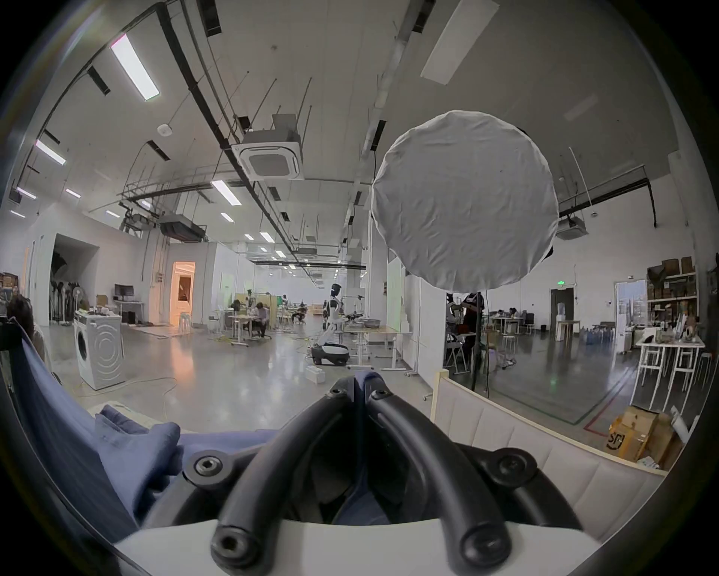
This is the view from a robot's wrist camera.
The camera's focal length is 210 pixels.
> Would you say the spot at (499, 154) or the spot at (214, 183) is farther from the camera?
spot at (214, 183)
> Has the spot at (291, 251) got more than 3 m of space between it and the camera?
yep
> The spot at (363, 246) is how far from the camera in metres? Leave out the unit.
7.80
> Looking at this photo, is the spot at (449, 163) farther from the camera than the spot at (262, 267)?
nope
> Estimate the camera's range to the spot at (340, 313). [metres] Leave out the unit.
4.14
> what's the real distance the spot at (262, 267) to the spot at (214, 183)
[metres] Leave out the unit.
4.08
